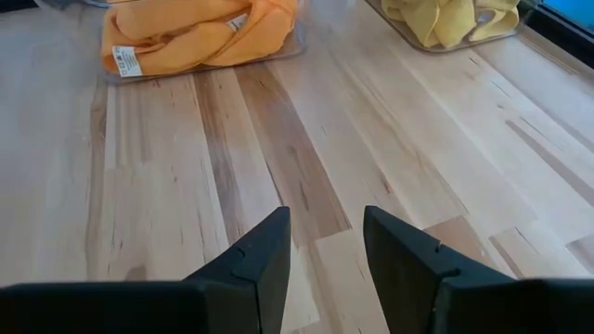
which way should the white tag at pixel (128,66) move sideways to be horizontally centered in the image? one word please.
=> Right
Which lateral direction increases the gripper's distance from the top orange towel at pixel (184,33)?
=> Right
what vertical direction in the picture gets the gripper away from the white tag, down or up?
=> Down
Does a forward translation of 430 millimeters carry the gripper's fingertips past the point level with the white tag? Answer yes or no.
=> Yes
